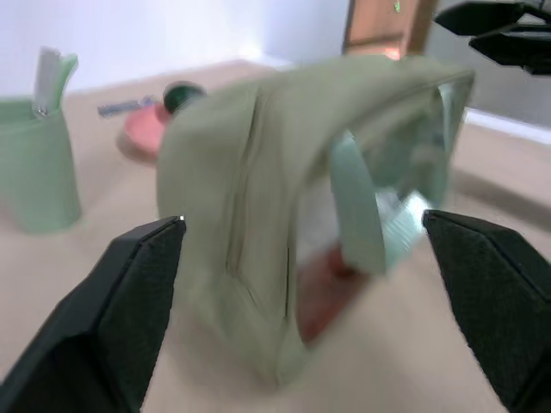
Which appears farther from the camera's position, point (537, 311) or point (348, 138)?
point (348, 138)

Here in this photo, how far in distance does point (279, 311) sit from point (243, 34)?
0.855m

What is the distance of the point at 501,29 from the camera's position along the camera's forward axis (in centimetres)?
29.3

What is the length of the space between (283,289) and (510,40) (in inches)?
11.66

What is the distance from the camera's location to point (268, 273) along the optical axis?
145 mm

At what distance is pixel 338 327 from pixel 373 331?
2.4cm

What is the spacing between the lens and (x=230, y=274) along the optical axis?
0.158 metres

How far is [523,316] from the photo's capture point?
6.3 cm

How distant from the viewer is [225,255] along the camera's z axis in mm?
155

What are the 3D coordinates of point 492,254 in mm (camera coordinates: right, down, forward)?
(47, 10, 72)

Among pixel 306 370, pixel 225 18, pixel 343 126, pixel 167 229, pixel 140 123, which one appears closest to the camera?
pixel 167 229

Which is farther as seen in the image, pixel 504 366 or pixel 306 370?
pixel 306 370

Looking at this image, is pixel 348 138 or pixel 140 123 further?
pixel 140 123

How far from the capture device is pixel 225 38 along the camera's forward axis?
32.37 inches

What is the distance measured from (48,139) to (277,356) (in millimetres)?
242

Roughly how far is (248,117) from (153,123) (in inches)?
16.03

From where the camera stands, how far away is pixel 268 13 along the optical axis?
0.888 m

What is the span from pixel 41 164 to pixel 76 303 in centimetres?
26.4

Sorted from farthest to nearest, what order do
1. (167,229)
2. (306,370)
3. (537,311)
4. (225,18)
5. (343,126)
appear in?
(225,18) → (306,370) → (343,126) → (167,229) → (537,311)

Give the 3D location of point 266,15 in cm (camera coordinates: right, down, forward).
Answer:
(-2.5, -50.0, 88.8)

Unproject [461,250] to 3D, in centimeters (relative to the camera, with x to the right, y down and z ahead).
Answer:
(4.6, 1.1, 8.4)

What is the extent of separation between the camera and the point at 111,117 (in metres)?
0.525

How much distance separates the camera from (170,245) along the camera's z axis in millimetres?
90
